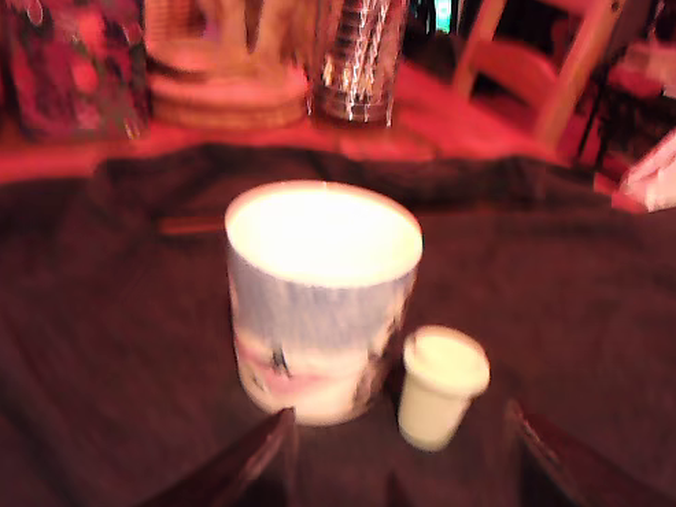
Question: Distance to the surface at (569, 263) exceeds distance to the surface at (649, 384) by how much?
a) 218 millimetres b) 107 millimetres c) 26 millimetres d) 52 millimetres
Answer: b) 107 millimetres

Question: What depth does the camera see the surface at (657, 217) at?
a) 285 millimetres b) 475 millimetres
Answer: b) 475 millimetres

Question: Depth comparison between the coffee cup at pixel (322, 302) and the surface at (285, 487): which is farther?
a) the surface at (285, 487) b) the coffee cup at pixel (322, 302)
Answer: b) the coffee cup at pixel (322, 302)

